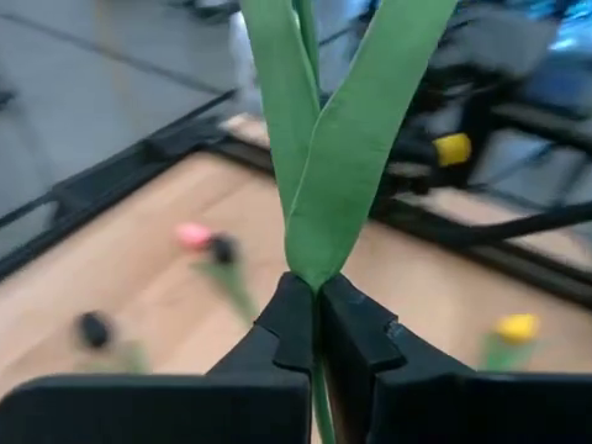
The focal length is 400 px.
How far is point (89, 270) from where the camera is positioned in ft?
1.754

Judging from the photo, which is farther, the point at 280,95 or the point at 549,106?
the point at 549,106

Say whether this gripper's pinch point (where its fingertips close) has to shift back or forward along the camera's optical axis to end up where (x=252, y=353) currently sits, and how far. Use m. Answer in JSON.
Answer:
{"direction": "back", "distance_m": 0.047}

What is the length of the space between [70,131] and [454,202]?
244.9cm

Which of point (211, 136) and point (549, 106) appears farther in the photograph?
point (549, 106)

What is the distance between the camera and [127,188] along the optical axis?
2.179ft

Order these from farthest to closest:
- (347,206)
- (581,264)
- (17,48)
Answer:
(17,48), (581,264), (347,206)

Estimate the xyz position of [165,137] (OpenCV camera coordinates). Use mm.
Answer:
(-255, -165, 767)

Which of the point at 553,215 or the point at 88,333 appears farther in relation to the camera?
the point at 553,215

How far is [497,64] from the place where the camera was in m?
1.017

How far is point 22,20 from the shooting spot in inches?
145.92

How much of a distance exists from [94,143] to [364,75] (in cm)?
262.7

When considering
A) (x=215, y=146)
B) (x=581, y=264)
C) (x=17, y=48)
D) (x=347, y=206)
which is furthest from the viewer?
(x=17, y=48)

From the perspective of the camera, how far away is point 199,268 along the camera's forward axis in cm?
57.0

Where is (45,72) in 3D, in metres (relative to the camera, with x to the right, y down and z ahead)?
(-1.956, -1.168, 2.988)

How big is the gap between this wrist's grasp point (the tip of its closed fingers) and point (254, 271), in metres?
0.480

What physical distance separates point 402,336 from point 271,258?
542mm

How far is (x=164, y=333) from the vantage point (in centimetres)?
48.2

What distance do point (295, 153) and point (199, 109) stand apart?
295.6 centimetres

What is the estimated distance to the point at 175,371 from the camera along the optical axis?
0.448 metres

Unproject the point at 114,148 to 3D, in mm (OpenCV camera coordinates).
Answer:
(-1104, -444, 2357)

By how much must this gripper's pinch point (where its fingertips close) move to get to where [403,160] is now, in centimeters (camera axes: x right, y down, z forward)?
(11.2, -8.6, 33.2)

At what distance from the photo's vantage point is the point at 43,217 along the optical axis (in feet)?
6.008

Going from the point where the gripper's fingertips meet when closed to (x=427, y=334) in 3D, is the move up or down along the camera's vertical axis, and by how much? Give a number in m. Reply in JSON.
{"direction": "down", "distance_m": 0.131}

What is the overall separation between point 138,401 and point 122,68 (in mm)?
3725

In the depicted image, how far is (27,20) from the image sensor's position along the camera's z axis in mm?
3723

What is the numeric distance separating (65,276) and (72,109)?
2588 mm
